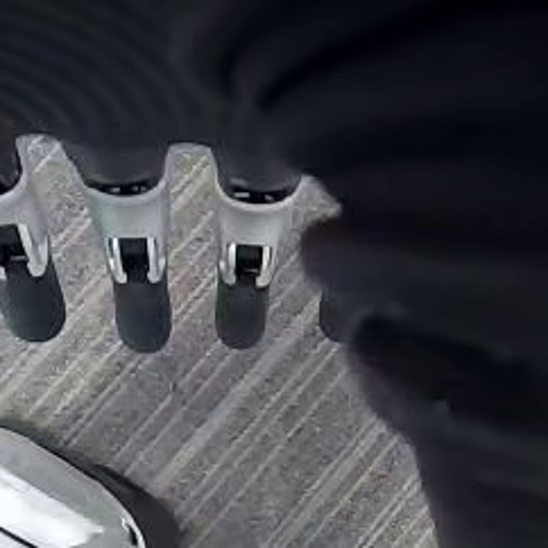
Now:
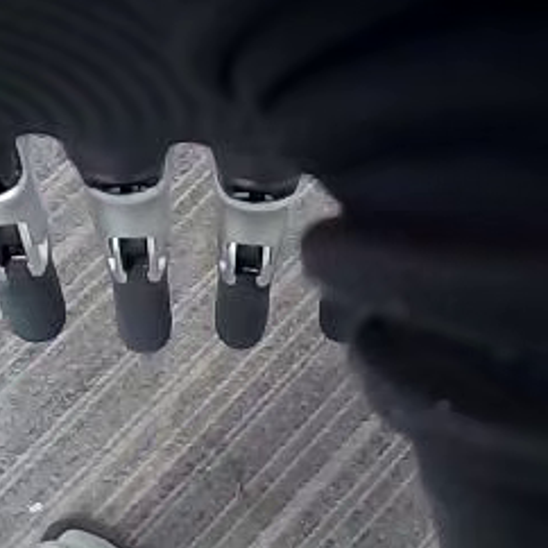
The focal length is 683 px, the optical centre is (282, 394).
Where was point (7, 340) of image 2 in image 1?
out of view
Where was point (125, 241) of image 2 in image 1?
on the gripper
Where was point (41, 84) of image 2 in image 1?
on the gripper
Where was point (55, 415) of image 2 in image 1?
out of view
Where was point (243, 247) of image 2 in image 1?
on the gripper
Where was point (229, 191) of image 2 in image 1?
on the gripper
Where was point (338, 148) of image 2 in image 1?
on the gripper
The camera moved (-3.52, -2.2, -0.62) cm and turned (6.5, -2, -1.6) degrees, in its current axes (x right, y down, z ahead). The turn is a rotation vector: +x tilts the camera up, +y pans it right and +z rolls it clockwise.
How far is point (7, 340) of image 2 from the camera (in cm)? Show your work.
Same point in image 1: out of view, so can't triangulate
Estimated depth ≈ 55.3 cm
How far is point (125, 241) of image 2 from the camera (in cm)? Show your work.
Same point in image 1: it moves with the camera, so can't triangulate
Estimated depth ≈ 19.8 cm
